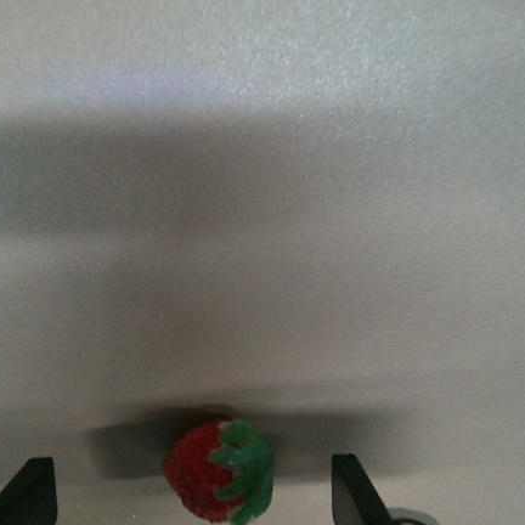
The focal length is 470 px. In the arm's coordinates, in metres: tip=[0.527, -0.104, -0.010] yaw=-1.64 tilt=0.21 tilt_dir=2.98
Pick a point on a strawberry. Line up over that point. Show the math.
Strawberry: pixel (212, 472)
Going straight down, the gripper lands at: (194, 464)
Error right in the image ≈ 0.007 m
Error up in the image ≈ 0.012 m
Image right, in the arm's axes = (cos(yaw), sin(yaw)) = (cos(-1.64), sin(-1.64)) = (-0.069, -0.998)
Image up, in the arm's axes = (-sin(yaw), cos(yaw)) = (0.998, -0.069)
Move = error right × image right + error up × image up = 0.007 × (-0.069, -0.998) + 0.012 × (0.998, -0.069) = (0.011, -0.008) m
New position = tip + move = (0.527, -0.104) + (0.011, -0.008) = (0.538, -0.112) m
Length of the move = √(0.011² + (-0.008)²) = 0.014 m
Lined up already (within 0.02 m)? 0.014 < 0.02, so yes
